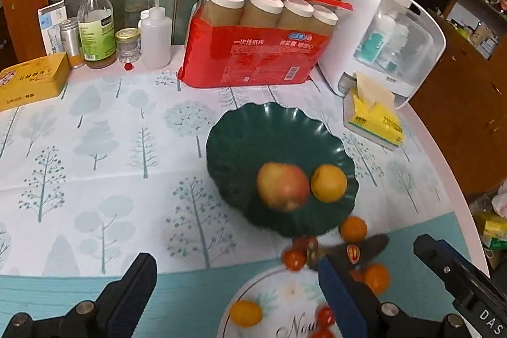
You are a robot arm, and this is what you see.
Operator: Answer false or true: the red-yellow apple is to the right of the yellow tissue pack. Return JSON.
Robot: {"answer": "false"}
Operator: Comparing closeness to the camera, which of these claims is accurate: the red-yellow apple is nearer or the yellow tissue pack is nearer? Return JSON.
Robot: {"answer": "the red-yellow apple is nearer"}
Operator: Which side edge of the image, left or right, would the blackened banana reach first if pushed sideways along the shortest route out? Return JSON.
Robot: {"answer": "right"}
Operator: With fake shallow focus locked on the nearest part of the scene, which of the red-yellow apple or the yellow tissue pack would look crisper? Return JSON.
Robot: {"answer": "the red-yellow apple"}
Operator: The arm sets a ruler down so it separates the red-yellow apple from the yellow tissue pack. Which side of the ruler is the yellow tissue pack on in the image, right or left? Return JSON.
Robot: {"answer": "right"}
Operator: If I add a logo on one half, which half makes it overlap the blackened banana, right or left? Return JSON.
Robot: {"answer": "right"}
